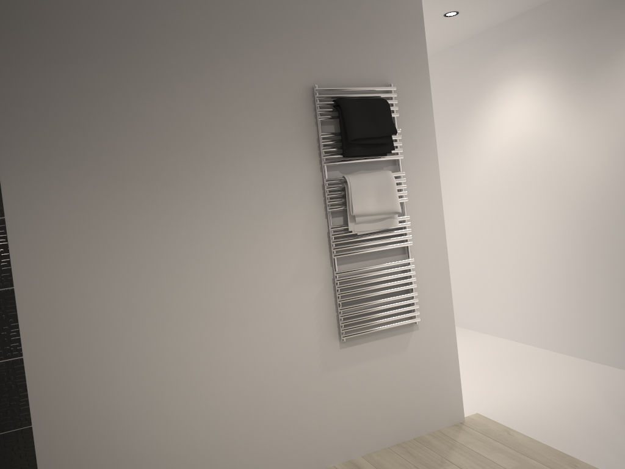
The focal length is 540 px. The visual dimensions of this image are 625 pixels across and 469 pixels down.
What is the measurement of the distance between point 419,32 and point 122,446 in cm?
252

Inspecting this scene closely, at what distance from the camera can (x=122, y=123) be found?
7.63 ft

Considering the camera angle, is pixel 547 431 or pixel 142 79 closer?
pixel 142 79

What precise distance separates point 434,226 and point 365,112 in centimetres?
77

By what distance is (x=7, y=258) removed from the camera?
2138 millimetres

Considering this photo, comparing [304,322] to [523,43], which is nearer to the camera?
[304,322]

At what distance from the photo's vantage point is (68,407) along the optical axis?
2.22 m

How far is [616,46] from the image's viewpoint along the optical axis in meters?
3.36

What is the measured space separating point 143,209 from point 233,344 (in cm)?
74

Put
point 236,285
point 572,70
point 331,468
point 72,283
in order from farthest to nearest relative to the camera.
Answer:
point 572,70 > point 331,468 > point 236,285 > point 72,283

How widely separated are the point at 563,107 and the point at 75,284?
329cm

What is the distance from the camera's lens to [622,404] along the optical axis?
306cm

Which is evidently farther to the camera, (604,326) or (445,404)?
(604,326)

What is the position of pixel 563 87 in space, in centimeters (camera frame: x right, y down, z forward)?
(173, -90, 374)

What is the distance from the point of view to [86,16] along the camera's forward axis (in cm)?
227

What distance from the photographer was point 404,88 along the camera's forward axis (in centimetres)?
293

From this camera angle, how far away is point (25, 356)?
2.16m

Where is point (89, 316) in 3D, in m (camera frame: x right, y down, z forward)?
(-0.93, 0.42, 2.26)

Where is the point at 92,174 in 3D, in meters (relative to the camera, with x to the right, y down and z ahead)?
(-0.92, -0.18, 2.27)

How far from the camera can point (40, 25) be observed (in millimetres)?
2200

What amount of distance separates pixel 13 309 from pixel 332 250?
1.41 m

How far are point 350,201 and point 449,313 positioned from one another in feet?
3.00

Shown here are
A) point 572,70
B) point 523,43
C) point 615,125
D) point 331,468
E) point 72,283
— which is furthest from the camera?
point 523,43
